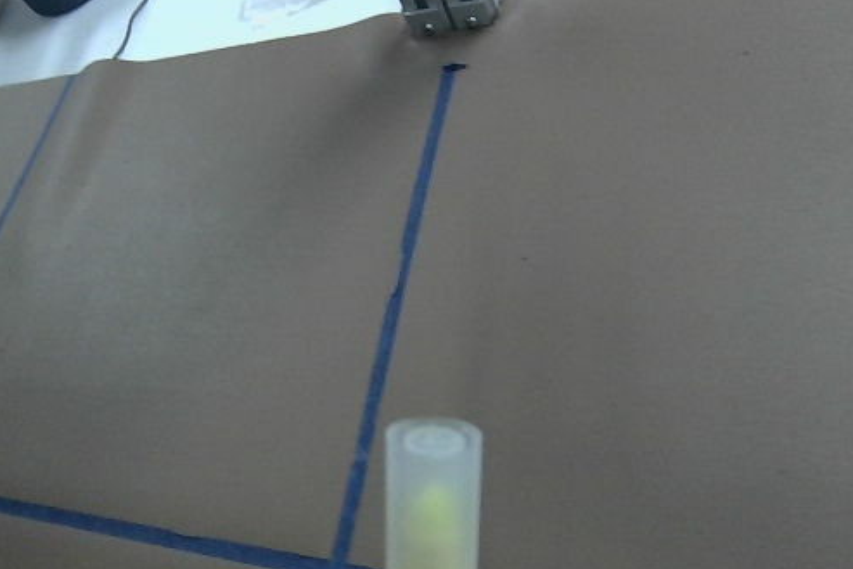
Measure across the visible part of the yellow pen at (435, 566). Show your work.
Physical size ≈ 1.5 cm
Opposite edges: (387, 566), (477, 566)
Apparent size = 477 − 387 = 90 px
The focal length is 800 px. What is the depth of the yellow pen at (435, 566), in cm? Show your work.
Depth = focal length × physical size / apparent size = 800 × 1.5 / 90 = 13.3 cm
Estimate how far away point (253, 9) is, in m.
0.869
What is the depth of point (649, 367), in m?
0.393
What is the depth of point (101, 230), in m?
0.630
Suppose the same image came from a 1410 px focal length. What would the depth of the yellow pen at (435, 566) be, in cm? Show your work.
Depth = focal length × physical size / apparent size = 1410 × 1.5 / 90 = 23.5 cm
